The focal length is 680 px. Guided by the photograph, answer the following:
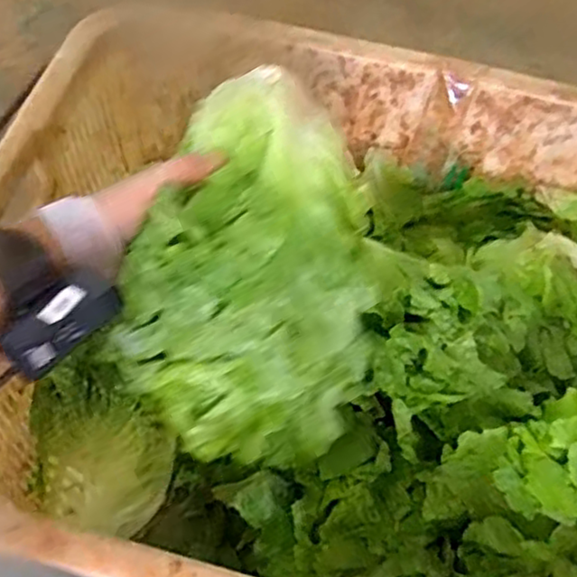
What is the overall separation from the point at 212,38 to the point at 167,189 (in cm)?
26.8

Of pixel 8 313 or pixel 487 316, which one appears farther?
pixel 487 316

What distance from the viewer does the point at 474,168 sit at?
2.256 feet

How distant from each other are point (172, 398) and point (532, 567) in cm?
27.6

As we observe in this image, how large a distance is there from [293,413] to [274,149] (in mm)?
175

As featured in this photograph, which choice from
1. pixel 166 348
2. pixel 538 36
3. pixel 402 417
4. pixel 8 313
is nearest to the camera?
pixel 8 313

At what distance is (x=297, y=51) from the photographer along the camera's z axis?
0.61 meters

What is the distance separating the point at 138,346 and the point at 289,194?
134mm

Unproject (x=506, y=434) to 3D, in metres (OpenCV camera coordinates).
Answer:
(0.158, 0.106, 0.501)

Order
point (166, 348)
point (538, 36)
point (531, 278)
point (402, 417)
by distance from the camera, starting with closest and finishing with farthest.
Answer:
point (166, 348)
point (402, 417)
point (531, 278)
point (538, 36)

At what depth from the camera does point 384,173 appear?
712mm

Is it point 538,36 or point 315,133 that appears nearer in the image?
point 315,133

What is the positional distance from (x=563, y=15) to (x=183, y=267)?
1.06 m

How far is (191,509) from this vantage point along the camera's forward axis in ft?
1.91

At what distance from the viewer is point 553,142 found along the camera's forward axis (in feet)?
2.09

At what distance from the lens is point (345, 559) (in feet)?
1.65

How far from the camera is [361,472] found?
1.752 feet

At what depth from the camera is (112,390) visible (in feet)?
2.04

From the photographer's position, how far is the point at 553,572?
483 millimetres

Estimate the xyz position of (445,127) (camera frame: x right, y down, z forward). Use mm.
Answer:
(151, -154, 658)

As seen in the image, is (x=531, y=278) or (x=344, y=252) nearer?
(x=344, y=252)

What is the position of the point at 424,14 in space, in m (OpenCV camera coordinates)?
(0.244, -0.489, 1.224)

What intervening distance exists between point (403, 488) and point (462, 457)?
0.227ft
